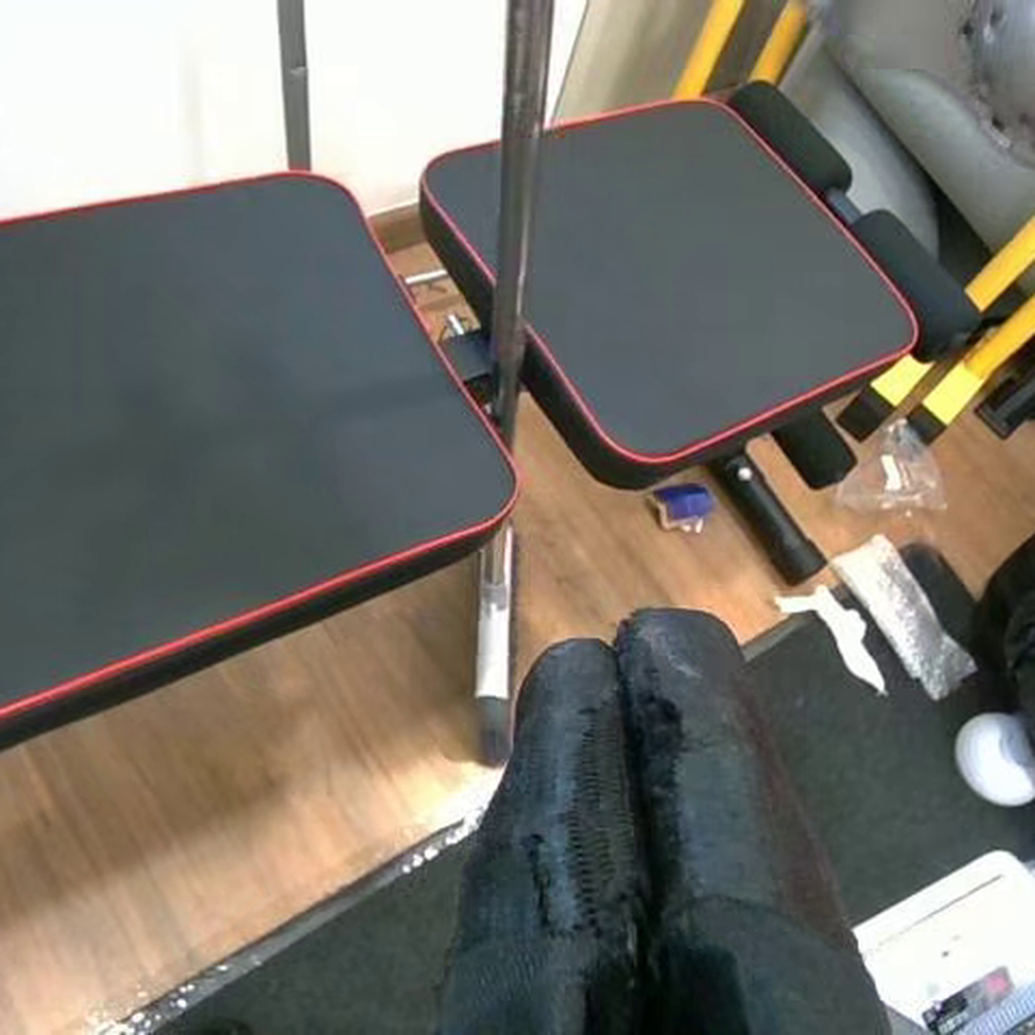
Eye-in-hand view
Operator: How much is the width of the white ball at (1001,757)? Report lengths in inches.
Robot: Around 3.0 in, I'd say.
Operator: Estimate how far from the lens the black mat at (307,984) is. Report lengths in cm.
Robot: The camera is 72.4 cm from the black mat at (307,984).
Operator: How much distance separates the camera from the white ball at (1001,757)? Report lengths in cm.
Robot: 93.2 cm, roughly.
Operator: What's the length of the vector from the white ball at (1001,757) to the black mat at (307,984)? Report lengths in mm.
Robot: Around 726 mm, point to point.
